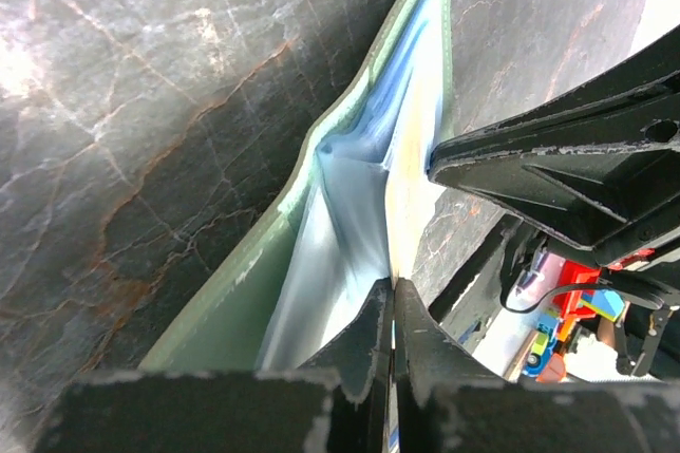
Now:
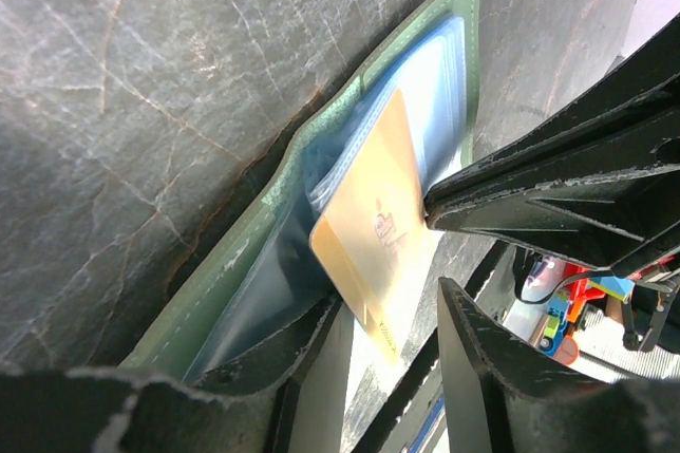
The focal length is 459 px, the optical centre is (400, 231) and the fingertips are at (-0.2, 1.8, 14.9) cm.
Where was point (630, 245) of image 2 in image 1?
[614, 226]
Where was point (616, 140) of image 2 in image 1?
[611, 118]
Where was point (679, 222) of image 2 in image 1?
[660, 206]
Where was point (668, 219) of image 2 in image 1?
[651, 201]
